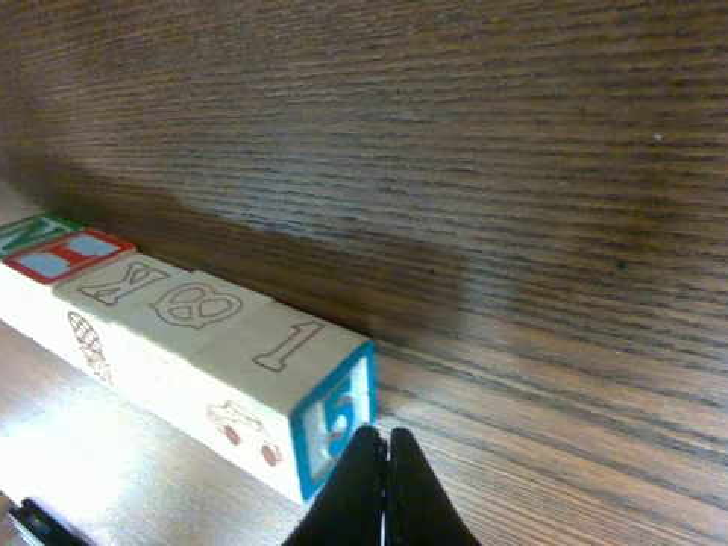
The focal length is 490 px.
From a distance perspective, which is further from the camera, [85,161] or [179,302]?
[85,161]

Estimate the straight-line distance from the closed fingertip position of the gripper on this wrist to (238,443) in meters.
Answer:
0.036

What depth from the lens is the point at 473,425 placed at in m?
0.110

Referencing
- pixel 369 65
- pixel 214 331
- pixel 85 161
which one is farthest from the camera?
pixel 85 161

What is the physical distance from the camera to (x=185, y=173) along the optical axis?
0.432 ft

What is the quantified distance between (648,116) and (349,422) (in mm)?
87

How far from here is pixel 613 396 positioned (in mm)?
87

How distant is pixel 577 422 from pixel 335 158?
70mm

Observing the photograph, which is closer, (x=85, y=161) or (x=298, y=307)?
(x=298, y=307)

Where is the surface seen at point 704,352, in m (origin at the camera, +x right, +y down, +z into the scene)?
(0.053, 0.012, 0.074)

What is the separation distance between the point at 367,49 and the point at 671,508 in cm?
10.1

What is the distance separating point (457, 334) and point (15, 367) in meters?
0.338

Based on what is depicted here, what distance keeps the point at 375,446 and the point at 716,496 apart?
61 millimetres

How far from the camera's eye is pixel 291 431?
0.324 feet

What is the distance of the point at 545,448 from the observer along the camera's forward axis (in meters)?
0.101

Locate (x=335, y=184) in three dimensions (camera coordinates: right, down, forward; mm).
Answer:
(-6, -19, 103)

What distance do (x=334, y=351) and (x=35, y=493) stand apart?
54.6 cm

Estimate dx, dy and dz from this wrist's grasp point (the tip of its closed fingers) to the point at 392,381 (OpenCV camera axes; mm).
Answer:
(4, -8, 25)

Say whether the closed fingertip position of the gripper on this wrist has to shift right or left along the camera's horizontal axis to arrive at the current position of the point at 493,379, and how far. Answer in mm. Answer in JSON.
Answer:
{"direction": "right", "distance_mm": 24}

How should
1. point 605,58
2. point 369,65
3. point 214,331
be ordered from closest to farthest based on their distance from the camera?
point 605,58 → point 369,65 → point 214,331

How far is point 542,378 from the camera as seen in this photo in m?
0.094

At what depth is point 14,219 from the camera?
21.5cm

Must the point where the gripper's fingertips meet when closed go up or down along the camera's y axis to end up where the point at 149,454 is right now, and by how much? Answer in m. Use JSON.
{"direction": "down", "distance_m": 0.056}

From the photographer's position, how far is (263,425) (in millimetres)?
103

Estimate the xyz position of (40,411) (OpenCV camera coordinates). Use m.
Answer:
(-0.221, 0.095, 0.341)

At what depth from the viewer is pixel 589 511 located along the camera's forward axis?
101 millimetres
